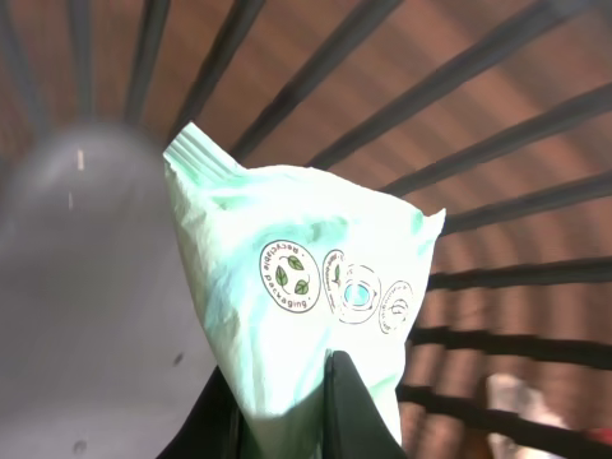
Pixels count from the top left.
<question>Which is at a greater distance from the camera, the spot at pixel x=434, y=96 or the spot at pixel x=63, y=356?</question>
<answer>The spot at pixel x=63, y=356</answer>
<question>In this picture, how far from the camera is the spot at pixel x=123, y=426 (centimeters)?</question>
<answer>23.2 cm</answer>
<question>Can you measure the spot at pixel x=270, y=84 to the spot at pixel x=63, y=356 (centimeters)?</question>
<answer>18.7 cm</answer>
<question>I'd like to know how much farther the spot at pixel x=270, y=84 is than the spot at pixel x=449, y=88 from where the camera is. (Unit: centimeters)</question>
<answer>3.0 cm</answer>
